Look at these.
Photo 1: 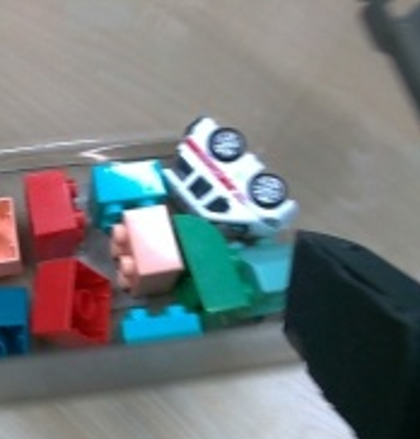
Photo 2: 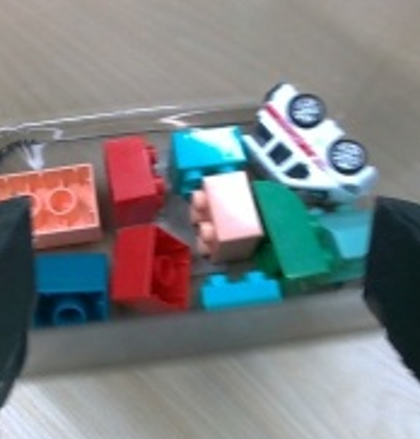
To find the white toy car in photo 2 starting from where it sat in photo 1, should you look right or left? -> right
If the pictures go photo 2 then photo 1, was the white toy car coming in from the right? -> yes
